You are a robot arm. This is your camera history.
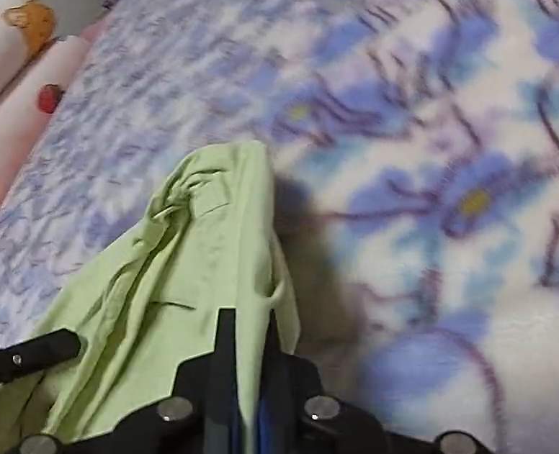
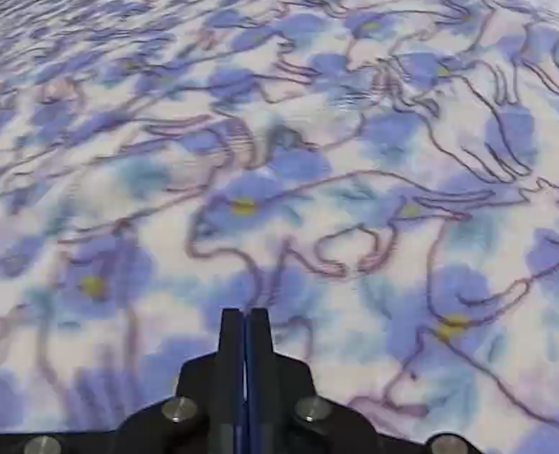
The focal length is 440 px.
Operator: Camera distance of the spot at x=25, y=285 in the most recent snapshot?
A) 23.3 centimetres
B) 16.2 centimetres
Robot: A)
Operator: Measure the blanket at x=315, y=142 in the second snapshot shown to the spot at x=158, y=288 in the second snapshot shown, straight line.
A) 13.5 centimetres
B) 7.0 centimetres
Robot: A)
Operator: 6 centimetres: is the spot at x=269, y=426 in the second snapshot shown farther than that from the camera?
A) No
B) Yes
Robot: B)
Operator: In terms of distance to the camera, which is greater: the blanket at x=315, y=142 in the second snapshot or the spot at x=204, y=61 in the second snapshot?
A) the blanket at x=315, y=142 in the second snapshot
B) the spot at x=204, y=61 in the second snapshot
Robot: B)
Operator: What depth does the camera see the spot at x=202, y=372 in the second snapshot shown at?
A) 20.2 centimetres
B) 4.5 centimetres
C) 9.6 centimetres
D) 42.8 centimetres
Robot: C)
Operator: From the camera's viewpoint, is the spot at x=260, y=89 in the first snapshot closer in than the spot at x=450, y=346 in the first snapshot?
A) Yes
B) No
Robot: B)
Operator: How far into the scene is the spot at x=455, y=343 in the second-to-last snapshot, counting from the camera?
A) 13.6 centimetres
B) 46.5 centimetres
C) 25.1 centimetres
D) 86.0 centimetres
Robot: A)
